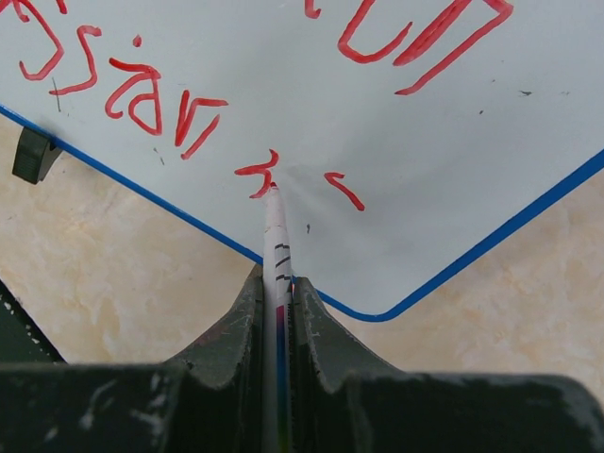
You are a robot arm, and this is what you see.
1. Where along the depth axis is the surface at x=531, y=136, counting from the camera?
about 0.149 meters
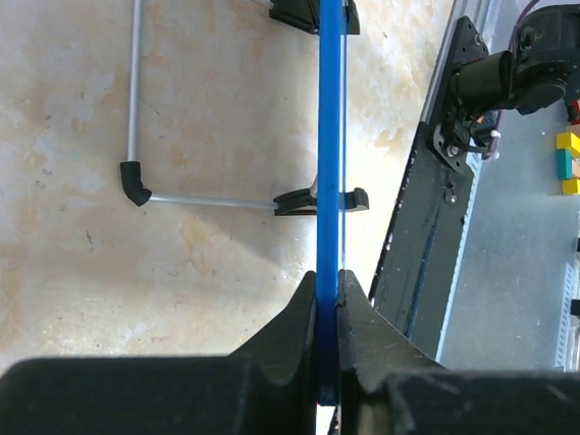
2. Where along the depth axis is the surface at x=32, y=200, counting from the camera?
about 0.231 meters
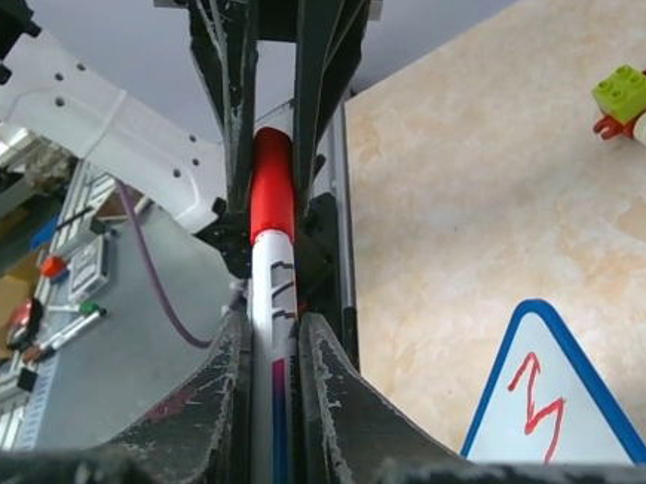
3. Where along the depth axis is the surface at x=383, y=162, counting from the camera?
about 0.681 meters
